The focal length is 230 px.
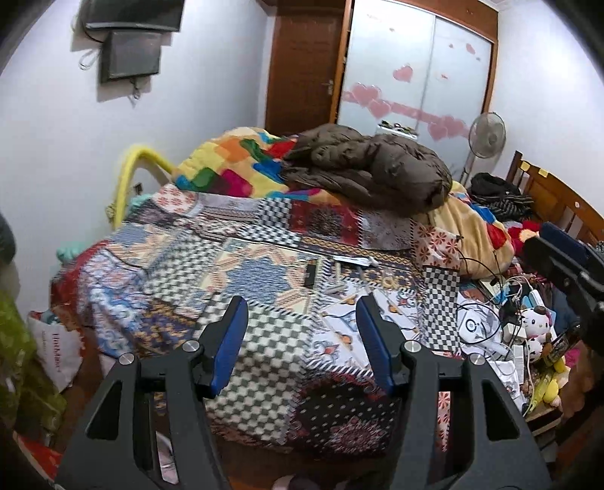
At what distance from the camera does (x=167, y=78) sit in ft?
3.428

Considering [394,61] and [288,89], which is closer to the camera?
[394,61]

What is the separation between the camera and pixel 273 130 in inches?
109.83

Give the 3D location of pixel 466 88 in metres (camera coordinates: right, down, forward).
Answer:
(1.614, -1.524, 1.447)

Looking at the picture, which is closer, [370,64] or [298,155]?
[298,155]

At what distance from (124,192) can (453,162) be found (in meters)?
2.785

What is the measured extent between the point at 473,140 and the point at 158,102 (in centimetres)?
230.3

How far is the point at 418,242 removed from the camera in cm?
58.2

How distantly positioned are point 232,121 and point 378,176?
2107 mm

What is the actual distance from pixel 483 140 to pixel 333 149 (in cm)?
157.6

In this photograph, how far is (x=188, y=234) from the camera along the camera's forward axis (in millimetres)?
524

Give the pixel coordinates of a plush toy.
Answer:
(535,324)

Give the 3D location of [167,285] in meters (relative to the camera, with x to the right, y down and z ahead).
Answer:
(-0.277, 0.087, 0.410)

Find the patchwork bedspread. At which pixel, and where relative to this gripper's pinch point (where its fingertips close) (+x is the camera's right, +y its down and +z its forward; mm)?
(264, 271), offset (-78, 25, 344)

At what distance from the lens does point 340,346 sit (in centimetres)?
35.2

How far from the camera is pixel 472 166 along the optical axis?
1.805m

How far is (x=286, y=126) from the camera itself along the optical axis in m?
2.719

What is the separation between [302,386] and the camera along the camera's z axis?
1.047ft

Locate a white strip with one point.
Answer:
(353, 259)

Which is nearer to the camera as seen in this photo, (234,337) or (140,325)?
(234,337)
